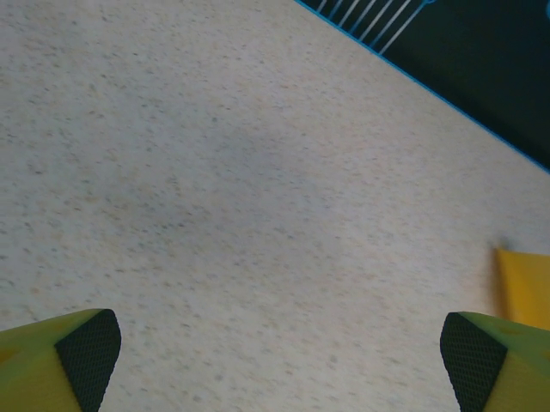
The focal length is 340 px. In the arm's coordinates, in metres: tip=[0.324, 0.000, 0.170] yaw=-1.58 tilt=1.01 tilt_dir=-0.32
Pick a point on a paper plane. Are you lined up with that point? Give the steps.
Paper plane: at (526, 287)
Going straight down, the gripper lands at: (177, 353)
Offset right in the picture ≈ 0.369 m
Offset up in the picture ≈ 0.075 m
Picture right, in the arm's axes = (cos(yaw), sin(yaw)) = (cos(-1.58), sin(-1.58)) = (-0.009, -1.000)
Picture up, in the arm's axes = (-sin(yaw), cos(yaw)) = (1.000, -0.009)
Move = offset right × picture right + offset up × picture up = 0.369 × (-0.009, -1.000) + 0.075 × (1.000, -0.009) = (0.072, -0.370) m
New position = tip + move = (0.324, 0.000) + (0.072, -0.370) = (0.396, -0.370) m
Length of the move = √(0.072² + (-0.370)²) = 0.377 m
Lined up (within 0.02 m)? 0.377 ≥ 0.02, so no
